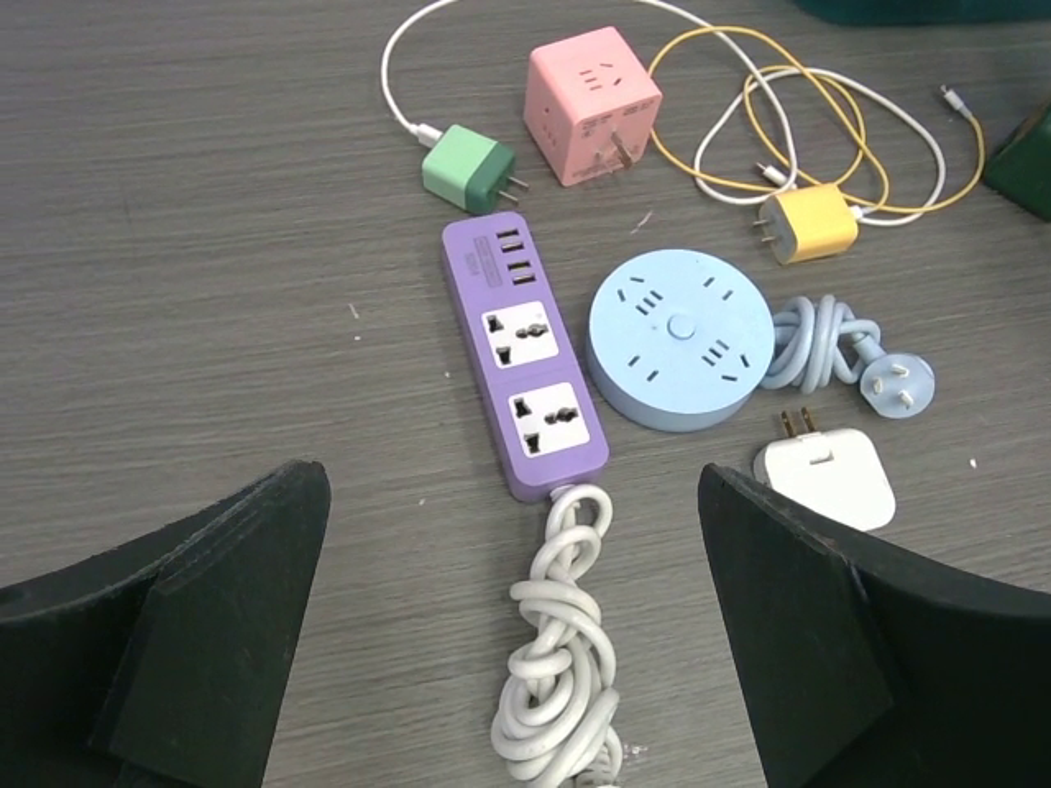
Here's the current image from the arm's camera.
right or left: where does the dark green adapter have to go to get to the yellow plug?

left

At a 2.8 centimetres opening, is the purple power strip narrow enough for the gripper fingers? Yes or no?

no

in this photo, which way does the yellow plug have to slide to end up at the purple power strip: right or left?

left

